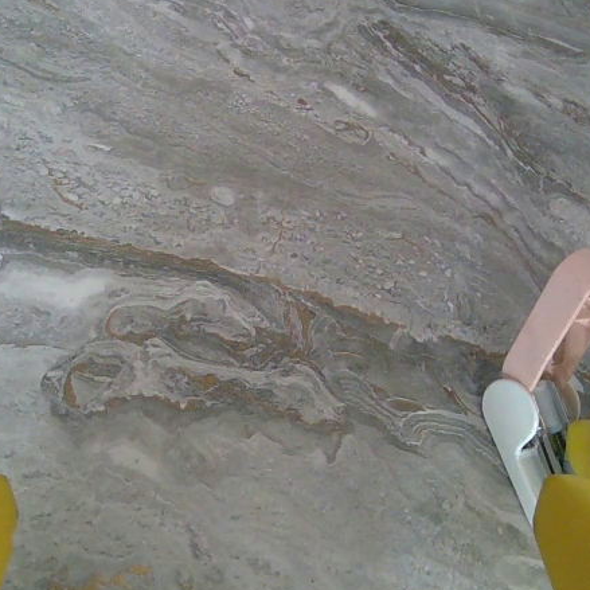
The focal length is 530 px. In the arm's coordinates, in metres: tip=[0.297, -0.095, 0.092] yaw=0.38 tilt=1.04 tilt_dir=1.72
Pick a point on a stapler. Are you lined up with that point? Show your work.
Stapler: pixel (563, 320)
Where the gripper would land if lowered vertically: (180, 556)
Offset right in the picture: about 0.123 m
Offset up in the picture: about 0.078 m
Picture right, in the arm's axes = (cos(yaw), sin(yaw)) = (cos(0.38), sin(0.38)) = (0.929, 0.371)
Picture up, in the arm's axes = (-sin(yaw), cos(yaw)) = (-0.371, 0.929)
Move = offset right * picture right + offset up * picture up = 0.123 * (0.929, 0.371) + 0.078 * (-0.371, 0.929) = (0.085, 0.118) m
Target = tip + move = (0.297, -0.095) + (0.085, 0.118) = (0.382, 0.023) m
Length of the move = sqrt(0.085^2 + 0.118^2) = 0.145 m
Lined up (within 0.02 m)? 0.145 >= 0.02, so no
